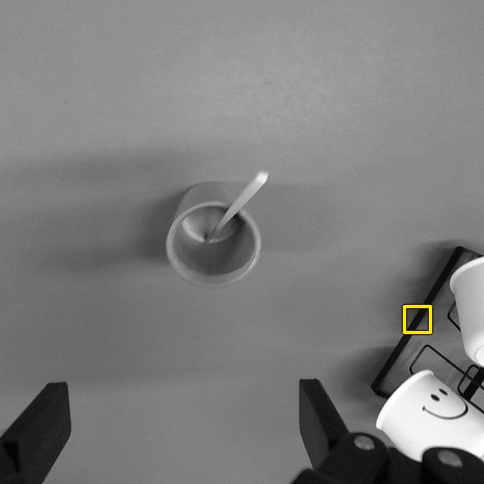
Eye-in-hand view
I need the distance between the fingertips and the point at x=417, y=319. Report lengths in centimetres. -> Distance from the claw tips to the point at x=417, y=319 is estimated at 44.3 cm.
